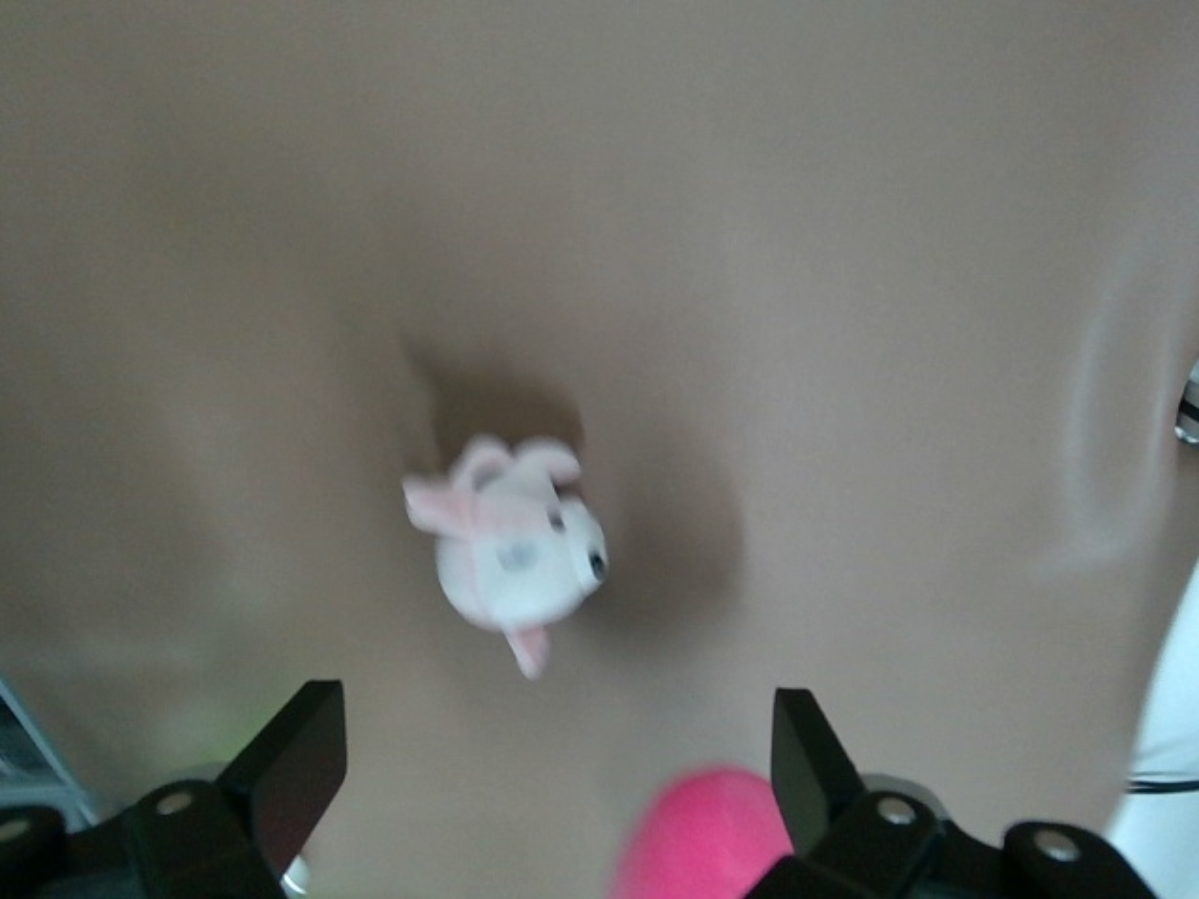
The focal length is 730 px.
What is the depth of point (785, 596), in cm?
64.3
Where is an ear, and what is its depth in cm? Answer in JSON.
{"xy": [531, 645], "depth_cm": 57.6}
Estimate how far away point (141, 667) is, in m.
0.747
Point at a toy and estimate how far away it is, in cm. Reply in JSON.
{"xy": [521, 553], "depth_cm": 49.8}
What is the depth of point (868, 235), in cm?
49.2
